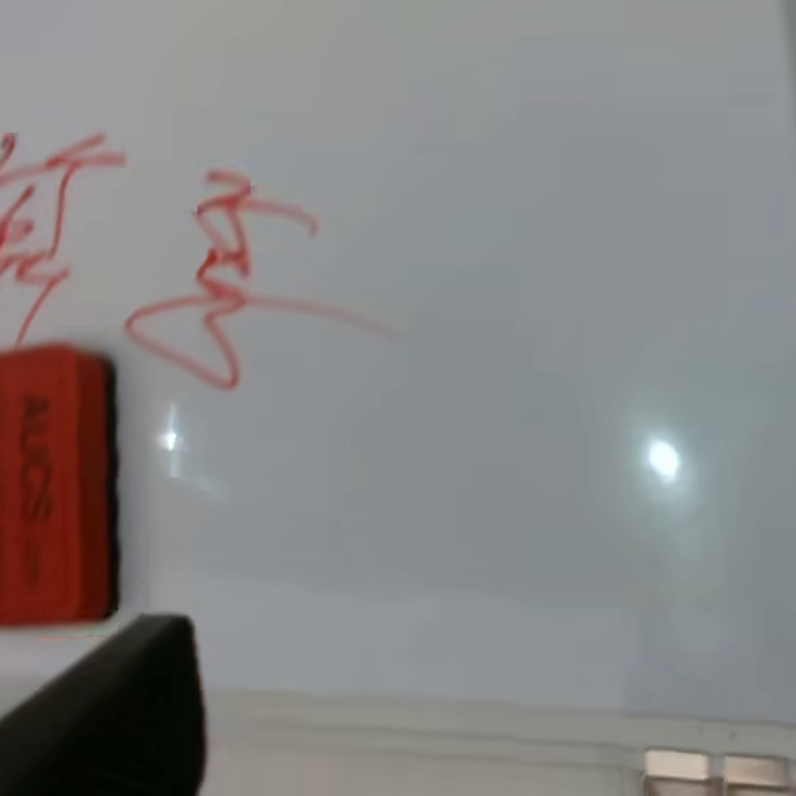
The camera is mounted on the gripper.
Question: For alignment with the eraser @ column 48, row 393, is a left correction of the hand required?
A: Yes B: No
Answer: A

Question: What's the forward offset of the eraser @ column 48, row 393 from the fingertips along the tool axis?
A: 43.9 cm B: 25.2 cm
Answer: B

